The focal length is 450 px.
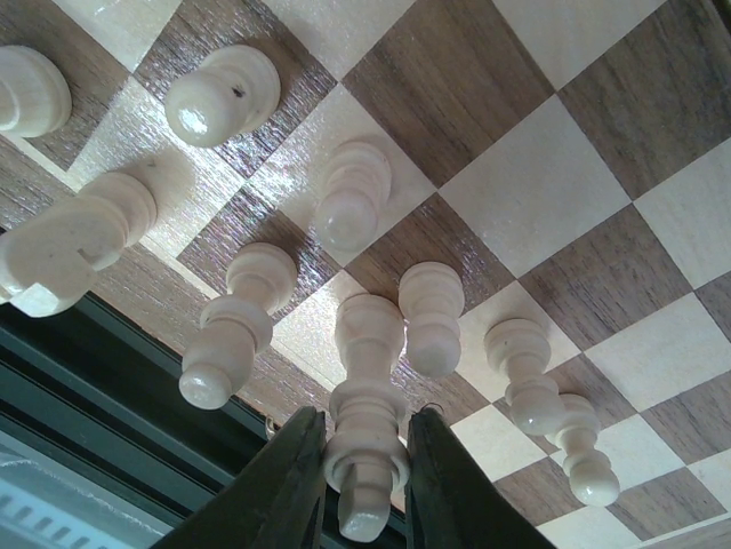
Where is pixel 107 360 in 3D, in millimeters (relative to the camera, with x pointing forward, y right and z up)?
(184, -107, -36)

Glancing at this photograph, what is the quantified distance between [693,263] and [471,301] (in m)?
0.052

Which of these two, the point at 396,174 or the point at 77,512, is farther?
the point at 77,512

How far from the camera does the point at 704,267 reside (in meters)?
0.104

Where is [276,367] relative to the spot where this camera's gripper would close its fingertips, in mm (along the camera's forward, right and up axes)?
(34, -27, 7)

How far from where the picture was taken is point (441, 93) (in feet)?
0.291

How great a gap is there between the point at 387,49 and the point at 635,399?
0.377 ft

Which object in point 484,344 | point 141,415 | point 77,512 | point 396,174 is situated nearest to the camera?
point 396,174

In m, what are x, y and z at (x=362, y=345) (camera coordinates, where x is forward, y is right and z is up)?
(0.105, -0.001, -0.017)

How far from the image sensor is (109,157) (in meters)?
0.100

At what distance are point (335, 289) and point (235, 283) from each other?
0.085 ft

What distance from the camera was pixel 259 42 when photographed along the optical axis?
0.086 metres

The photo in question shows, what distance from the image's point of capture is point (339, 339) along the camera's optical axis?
0.111 m

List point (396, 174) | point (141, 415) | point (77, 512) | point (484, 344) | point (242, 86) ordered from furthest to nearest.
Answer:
point (77, 512), point (141, 415), point (484, 344), point (396, 174), point (242, 86)

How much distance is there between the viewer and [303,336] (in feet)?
0.404

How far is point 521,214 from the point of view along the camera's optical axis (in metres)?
0.101

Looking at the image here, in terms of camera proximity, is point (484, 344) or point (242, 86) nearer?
point (242, 86)

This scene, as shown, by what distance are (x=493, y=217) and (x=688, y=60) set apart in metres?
0.045

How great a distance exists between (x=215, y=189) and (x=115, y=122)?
2.5 centimetres

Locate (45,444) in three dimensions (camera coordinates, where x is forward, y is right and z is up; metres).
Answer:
(0.196, -0.142, -0.075)

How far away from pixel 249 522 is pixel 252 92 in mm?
67

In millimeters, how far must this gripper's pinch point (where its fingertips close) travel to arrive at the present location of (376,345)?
20

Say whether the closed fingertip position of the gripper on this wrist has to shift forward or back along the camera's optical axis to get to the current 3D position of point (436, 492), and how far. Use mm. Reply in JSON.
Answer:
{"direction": "back", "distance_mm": 31}

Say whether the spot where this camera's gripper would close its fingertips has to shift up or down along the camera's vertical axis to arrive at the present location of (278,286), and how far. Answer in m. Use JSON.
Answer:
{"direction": "up", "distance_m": 0.031}

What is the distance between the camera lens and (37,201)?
0.352 ft

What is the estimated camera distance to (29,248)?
76mm

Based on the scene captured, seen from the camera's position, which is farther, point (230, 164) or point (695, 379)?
point (695, 379)
